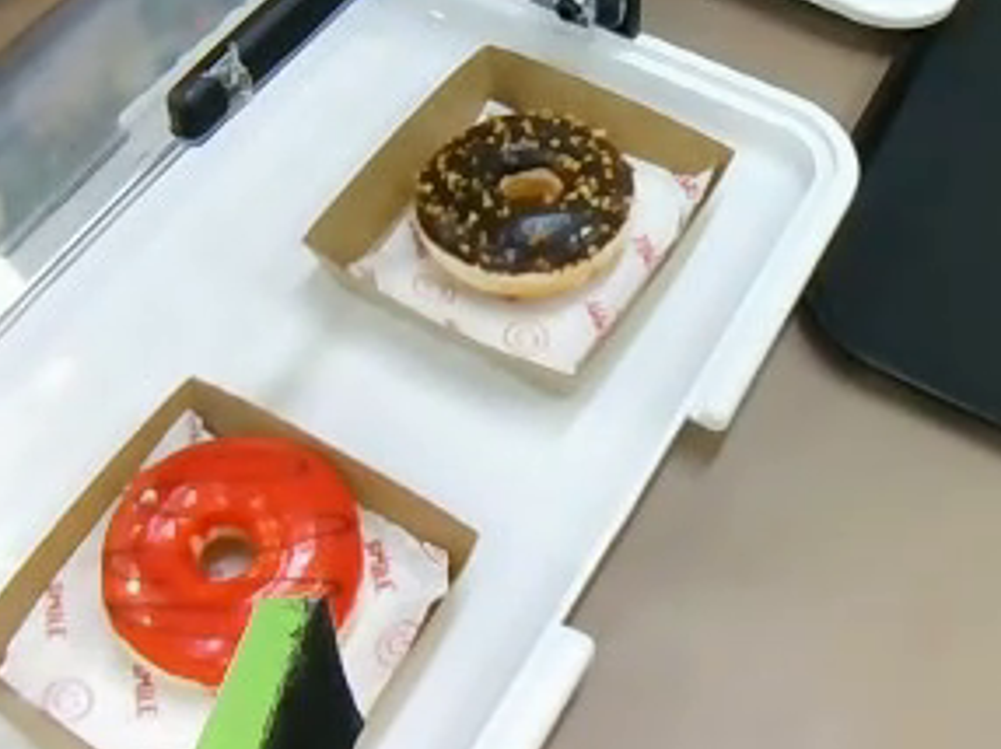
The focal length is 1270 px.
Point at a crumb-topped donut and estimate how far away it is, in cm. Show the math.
Position in the image: (526, 197)
Endpoints: (414, 204), (631, 204)
Size in the image = 631 − 414 = 217 px
Real size ≈ 9.1 cm
Distance = focal length × real size ÷ size in the image = 1270 × 9.1 ÷ 217 = 53.3 cm
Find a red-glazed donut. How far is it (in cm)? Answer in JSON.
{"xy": [271, 502], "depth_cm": 42.1}
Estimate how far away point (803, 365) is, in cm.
52.5
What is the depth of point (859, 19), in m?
0.67
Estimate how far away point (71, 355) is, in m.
0.49
